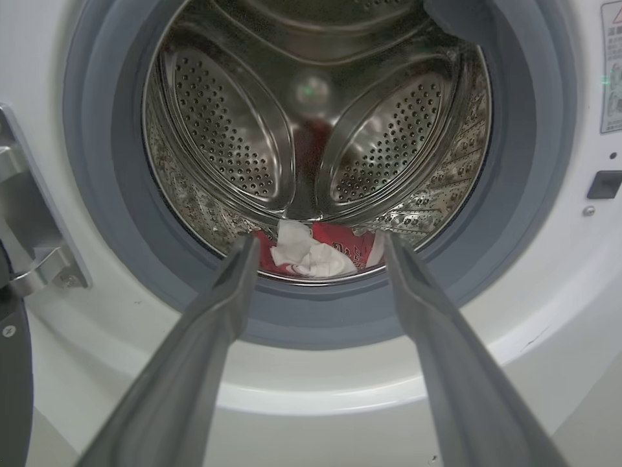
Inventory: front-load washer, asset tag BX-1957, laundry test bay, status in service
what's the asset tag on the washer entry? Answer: BX-1957
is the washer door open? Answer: Yes, it's open
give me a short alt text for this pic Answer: Gripper facing an open front-loader with laundry inside
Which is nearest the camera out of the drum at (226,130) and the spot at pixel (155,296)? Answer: The spot at pixel (155,296).
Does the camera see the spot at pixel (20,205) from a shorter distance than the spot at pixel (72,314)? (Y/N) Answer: Y.
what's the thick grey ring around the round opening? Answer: The rubber door seal
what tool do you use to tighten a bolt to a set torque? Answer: A torque wrench
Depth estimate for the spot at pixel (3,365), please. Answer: ~212 mm.
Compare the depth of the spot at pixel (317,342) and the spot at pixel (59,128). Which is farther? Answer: The spot at pixel (317,342).
